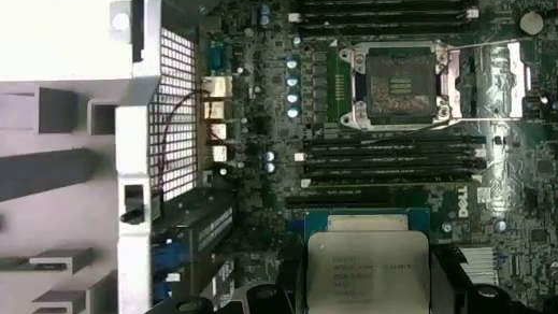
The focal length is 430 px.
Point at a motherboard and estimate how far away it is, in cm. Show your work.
Pixel: (359, 97)
Endpoints: (201, 146), (556, 142)
Size in the image = √((556 − 201)² + (146 − 142)²) = 355 px
Physical size ≈ 29.9 cm
Distance = focal length × physical size / size in the image = 430 × 29.9 / 355 = 36.2 cm
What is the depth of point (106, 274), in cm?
37.0
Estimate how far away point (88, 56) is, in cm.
38.3
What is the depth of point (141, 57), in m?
0.231
